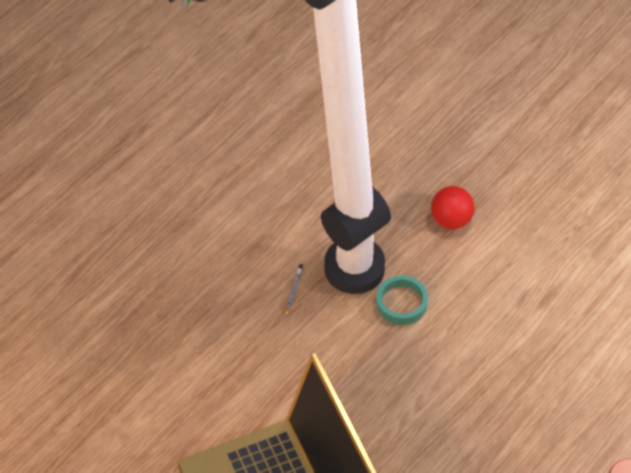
<question>Does the gap between the lens and the spot at pixel [222, 168] exceed 5.4 feet?</question>
<answer>yes</answer>
<question>Between the spot at pixel [485, 80] and the spot at pixel [300, 448], what's closest to the camera? Reply in plain English.</question>
<answer>The spot at pixel [300, 448] is nearer the lens.</answer>
<question>how far the spot at pixel [300, 448] from the spot at pixel [222, 168]
Reply in plain English.</question>
<answer>About 2.1 feet, straight-line.</answer>
